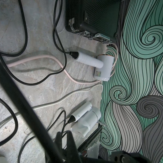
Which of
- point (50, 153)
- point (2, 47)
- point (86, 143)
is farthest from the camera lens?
point (86, 143)

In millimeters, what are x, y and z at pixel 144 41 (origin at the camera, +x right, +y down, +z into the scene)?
(299, -183, 520)

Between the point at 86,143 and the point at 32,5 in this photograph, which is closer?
the point at 32,5

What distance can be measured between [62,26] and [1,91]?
24.2cm

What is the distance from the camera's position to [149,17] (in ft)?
1.629

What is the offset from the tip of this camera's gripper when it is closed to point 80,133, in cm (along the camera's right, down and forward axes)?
(1.0, 14.5, 28.1)

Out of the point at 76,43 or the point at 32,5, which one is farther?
the point at 76,43

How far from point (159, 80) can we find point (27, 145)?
2.015 ft

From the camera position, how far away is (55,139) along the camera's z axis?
0.077m

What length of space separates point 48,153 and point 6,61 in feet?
0.645

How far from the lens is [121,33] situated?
564 millimetres

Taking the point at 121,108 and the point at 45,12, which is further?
the point at 121,108

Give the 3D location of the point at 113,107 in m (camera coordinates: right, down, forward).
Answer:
(0.201, 0.160, 0.653)

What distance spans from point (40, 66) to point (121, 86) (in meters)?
0.513

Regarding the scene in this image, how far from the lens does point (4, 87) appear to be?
5.8 centimetres

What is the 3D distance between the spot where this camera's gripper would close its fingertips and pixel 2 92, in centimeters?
17.6

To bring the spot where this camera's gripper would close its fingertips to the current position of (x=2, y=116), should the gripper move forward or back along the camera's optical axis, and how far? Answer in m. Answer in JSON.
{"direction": "forward", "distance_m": 0.084}

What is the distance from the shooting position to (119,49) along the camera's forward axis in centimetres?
58.4

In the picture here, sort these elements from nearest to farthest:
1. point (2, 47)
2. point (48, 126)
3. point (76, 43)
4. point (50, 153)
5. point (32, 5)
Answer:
1. point (50, 153)
2. point (2, 47)
3. point (32, 5)
4. point (48, 126)
5. point (76, 43)

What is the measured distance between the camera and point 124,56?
1.891ft

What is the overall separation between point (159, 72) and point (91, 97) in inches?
12.97

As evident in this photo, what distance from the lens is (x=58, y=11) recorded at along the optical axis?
263 millimetres

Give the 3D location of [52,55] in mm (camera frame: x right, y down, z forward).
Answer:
(-89, -73, 267)

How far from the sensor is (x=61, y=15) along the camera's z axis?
272mm

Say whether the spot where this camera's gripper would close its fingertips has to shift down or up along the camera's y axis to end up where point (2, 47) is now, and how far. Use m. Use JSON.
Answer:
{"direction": "up", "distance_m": 0.119}

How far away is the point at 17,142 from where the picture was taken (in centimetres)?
21.3

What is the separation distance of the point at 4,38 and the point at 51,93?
0.180 m
